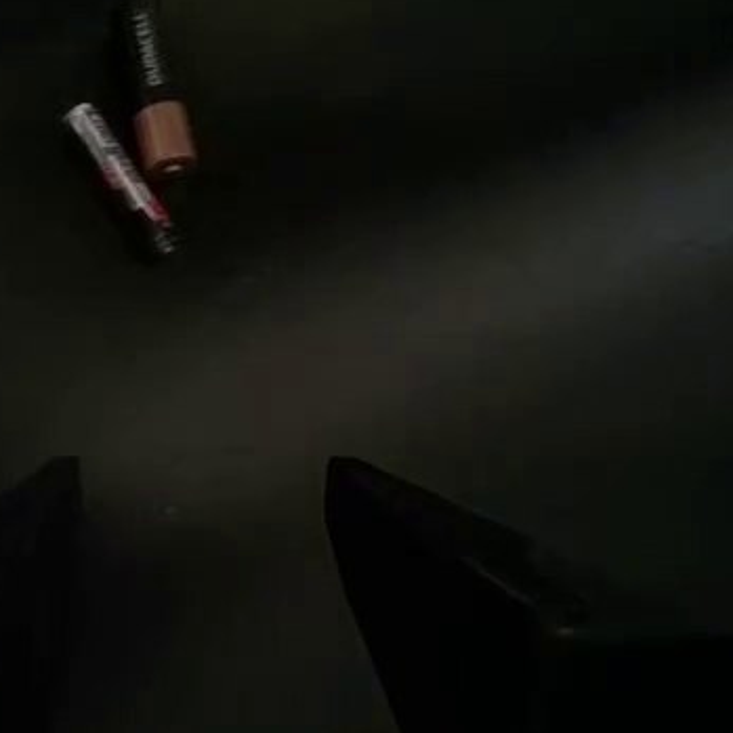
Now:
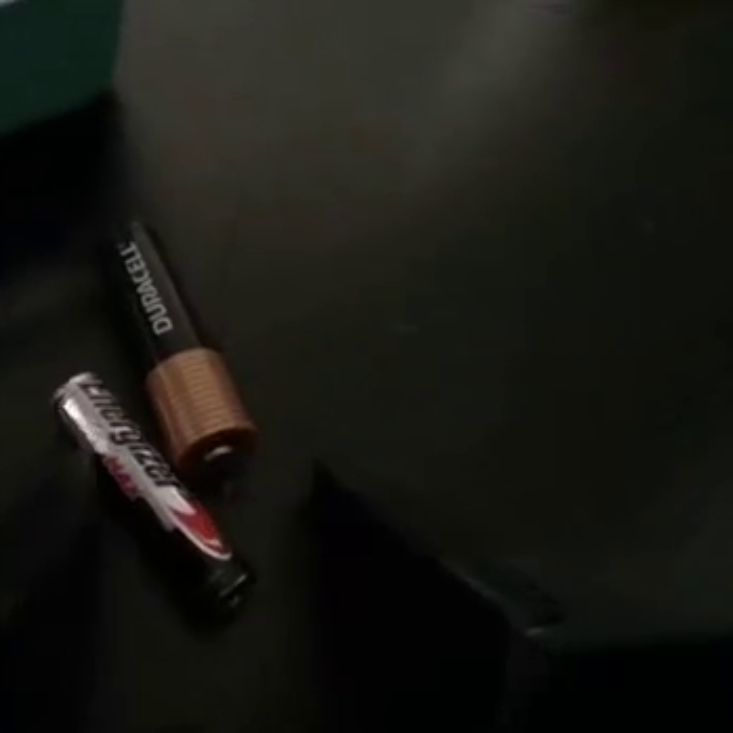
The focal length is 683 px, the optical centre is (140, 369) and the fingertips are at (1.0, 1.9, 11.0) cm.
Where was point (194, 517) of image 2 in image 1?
[151, 202]
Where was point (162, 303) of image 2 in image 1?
[157, 63]
